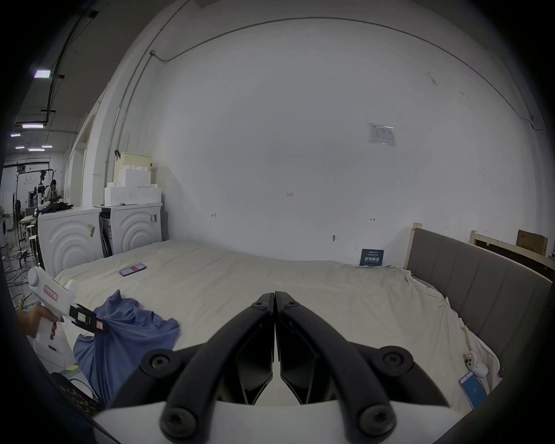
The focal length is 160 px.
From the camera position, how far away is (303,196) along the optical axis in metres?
1.149

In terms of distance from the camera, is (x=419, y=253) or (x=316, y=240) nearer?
(x=419, y=253)

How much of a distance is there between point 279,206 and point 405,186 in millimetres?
972

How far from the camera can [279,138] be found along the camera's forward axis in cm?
113.2

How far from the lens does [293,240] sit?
1199mm

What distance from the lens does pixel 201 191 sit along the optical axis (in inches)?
53.11

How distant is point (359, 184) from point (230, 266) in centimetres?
101.3

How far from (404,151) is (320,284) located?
1.132 m

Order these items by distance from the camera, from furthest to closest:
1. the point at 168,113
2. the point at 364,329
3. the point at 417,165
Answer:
the point at 168,113, the point at 417,165, the point at 364,329

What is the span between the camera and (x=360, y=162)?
1021 mm

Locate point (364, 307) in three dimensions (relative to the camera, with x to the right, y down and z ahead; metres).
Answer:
(0.354, 0.348, 0.551)

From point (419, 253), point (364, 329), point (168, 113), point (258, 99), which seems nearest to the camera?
point (364, 329)

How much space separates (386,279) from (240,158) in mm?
1322

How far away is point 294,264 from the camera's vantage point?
3.533 feet

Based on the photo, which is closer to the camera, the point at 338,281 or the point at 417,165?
the point at 338,281

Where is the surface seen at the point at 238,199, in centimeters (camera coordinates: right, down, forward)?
(-31.4, -17.9, 126.9)

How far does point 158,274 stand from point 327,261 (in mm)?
1092

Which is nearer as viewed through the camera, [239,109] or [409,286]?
[409,286]

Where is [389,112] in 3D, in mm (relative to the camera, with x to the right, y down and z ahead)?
(873, -858, 895)

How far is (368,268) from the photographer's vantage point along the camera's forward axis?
975 millimetres

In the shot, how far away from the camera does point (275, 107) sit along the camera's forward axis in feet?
3.621

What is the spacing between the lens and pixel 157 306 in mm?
464

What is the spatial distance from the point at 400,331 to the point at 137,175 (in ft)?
6.488
